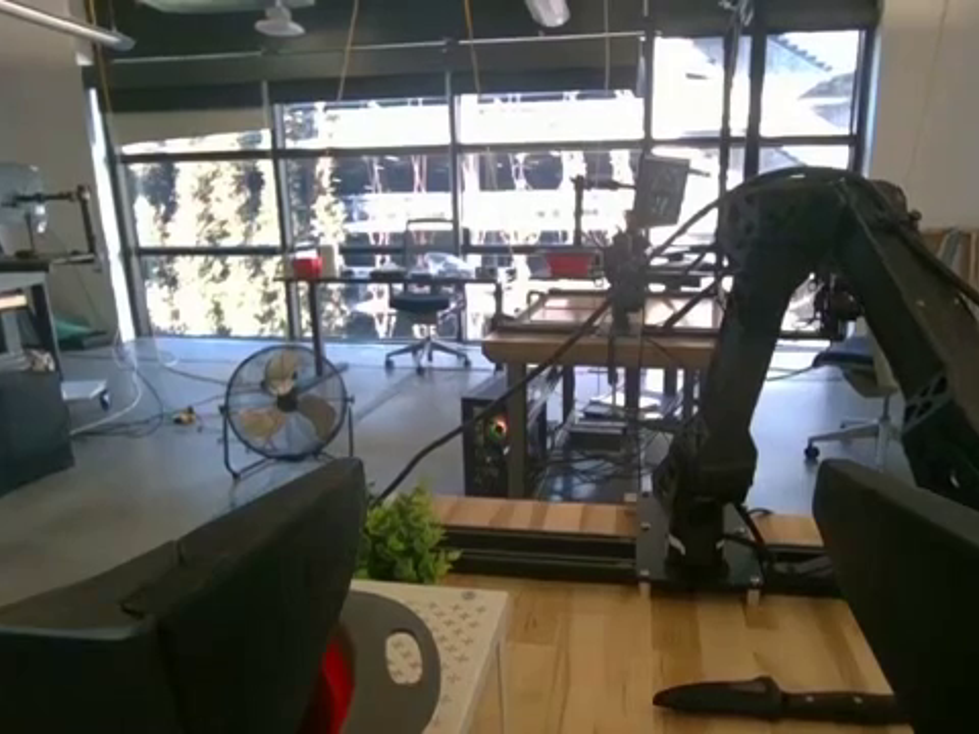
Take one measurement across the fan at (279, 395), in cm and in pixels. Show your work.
True size ~ 56.8 cm
Edges: (244, 360), (326, 443)
Size in the image = sqrt((326 - 244)**2 + (443 - 360)**2) = 117 px
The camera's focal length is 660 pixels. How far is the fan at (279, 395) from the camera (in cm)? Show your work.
Distance = focal length * true size / size in the image = 660 * 56.8 / 117 = 320.4 cm
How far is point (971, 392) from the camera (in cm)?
32.6
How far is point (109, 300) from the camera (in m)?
4.699
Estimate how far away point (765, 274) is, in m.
0.518
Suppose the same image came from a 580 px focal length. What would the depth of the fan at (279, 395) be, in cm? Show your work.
Distance = focal length * true size / size in the image = 580 * 56.8 / 117 = 281.6 cm
